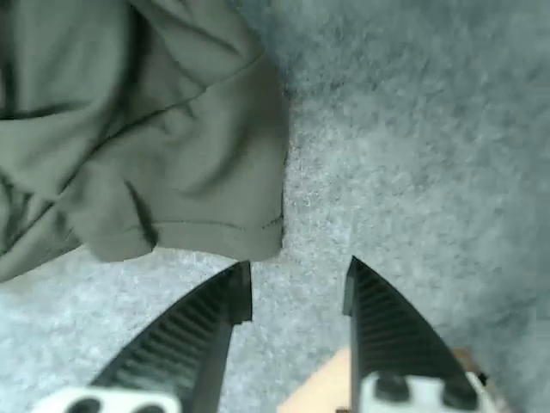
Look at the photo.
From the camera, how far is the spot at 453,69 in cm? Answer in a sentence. The z-distance from the camera to the spot at 453,69 is 18.0 cm.
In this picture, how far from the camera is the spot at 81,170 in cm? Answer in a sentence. The spot at 81,170 has a depth from the camera of 17.3 cm.
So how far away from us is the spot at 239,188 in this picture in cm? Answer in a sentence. The spot at 239,188 appears at a camera distance of 18.9 cm.
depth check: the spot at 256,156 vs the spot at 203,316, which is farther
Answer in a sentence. Comparing how far the spot at 256,156 and the spot at 203,316 are from the camera, the farther is the spot at 256,156.
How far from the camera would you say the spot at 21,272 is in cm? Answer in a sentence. The spot at 21,272 has a depth from the camera of 20.1 cm.
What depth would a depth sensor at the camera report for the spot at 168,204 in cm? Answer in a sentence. Relative to the camera, the spot at 168,204 sits at a depth of 19.5 cm.
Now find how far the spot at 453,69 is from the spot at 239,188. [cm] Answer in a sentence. The distance from the spot at 239,188 to the spot at 453,69 is 11.4 cm.
